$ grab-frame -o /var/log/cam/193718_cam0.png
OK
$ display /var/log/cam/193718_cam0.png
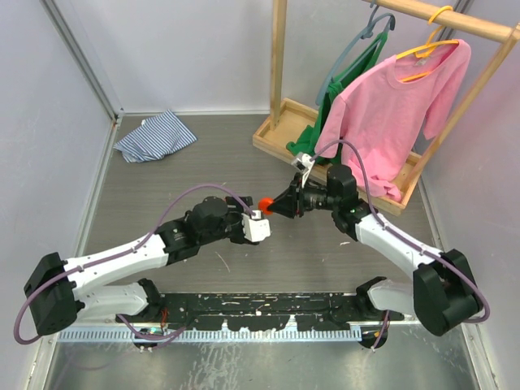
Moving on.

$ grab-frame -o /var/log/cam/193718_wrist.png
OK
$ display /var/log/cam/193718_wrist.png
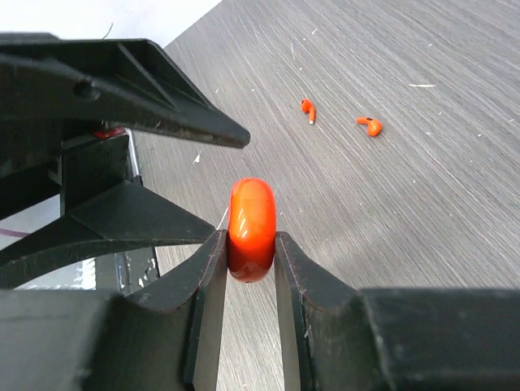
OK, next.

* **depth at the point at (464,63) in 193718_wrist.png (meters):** 0.325
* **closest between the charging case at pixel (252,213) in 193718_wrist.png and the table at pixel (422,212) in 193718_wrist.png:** charging case
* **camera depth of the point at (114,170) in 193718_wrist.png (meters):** 0.209
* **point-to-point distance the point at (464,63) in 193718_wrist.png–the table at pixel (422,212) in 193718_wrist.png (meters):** 0.169
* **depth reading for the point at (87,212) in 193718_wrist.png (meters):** 0.191
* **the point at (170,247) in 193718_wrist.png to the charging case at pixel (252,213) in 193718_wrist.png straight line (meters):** 0.304
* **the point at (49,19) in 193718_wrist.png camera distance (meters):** 0.585
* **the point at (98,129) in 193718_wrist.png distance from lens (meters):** 0.192
